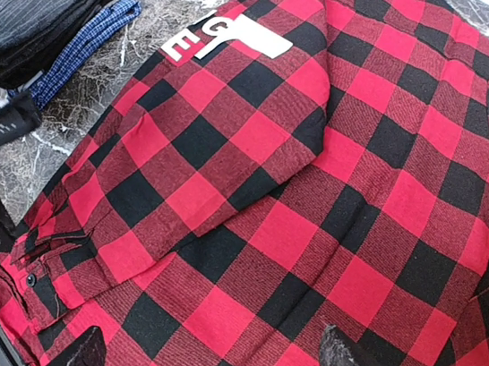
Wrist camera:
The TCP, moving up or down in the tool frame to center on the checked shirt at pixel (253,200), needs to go 2.2cm down.
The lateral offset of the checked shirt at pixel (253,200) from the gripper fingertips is 3.2cm right.
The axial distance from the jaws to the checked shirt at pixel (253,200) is 14.5cm.
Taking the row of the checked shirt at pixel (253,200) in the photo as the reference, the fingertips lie below it.
